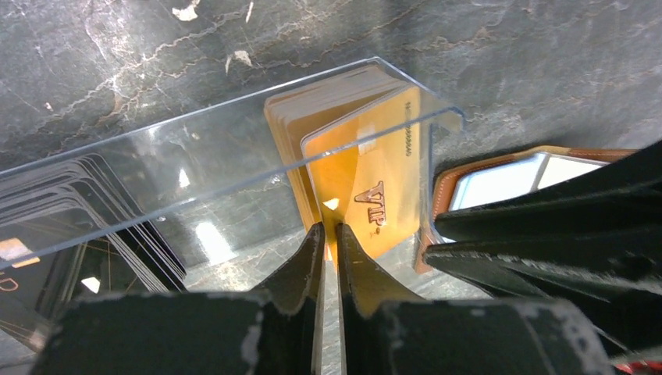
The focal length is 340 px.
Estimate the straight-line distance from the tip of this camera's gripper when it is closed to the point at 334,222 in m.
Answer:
0.006

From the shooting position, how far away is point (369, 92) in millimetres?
137

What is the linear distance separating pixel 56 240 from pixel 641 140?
378 millimetres

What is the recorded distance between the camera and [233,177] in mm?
172

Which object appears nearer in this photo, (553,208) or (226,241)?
(553,208)

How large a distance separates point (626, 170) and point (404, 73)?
0.297ft

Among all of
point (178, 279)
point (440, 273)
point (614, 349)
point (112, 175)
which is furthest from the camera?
point (440, 273)

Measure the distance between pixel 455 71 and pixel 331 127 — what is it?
0.292ft

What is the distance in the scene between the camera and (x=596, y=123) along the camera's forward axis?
23.7 centimetres

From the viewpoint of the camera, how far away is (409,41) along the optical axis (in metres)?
0.16

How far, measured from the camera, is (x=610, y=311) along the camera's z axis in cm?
12.5

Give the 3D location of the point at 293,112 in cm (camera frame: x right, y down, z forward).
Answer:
(-1.7, -3.1, 13.5)

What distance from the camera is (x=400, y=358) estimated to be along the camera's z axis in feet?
0.10

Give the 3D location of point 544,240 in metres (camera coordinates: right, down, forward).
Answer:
(0.076, 0.019, 0.123)

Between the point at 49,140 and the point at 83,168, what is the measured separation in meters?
0.02

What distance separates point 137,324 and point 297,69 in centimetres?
13.5

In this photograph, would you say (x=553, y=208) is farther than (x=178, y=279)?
No

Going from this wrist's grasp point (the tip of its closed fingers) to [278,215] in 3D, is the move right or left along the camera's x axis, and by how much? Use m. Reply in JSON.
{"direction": "left", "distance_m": 0.032}

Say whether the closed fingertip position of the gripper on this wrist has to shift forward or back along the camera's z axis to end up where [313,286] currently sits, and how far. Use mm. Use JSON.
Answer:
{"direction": "back", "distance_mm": 68}

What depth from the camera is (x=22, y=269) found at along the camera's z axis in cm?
12.0

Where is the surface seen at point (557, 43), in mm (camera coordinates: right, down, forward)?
(122, -81, 185)

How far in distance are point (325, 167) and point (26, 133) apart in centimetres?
11.8

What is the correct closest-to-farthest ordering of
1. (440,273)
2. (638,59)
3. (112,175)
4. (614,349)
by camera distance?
(614,349) < (112,175) < (638,59) < (440,273)

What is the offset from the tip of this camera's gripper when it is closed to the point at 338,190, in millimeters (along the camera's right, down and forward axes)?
(3, -18, -11)

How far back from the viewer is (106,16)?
0.385 feet

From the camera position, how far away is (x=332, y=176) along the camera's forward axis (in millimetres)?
134

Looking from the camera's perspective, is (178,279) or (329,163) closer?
(329,163)
